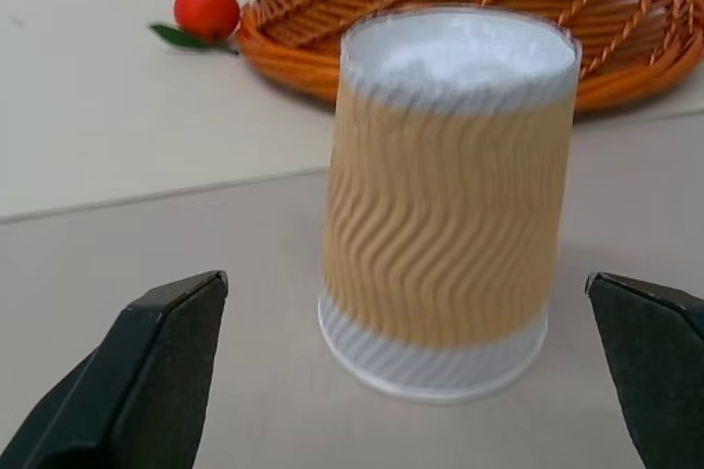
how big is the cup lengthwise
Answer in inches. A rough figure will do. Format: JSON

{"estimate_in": 4}

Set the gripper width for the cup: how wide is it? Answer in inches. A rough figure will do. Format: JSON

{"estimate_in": 2}

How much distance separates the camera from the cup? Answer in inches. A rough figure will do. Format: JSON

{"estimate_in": 5}

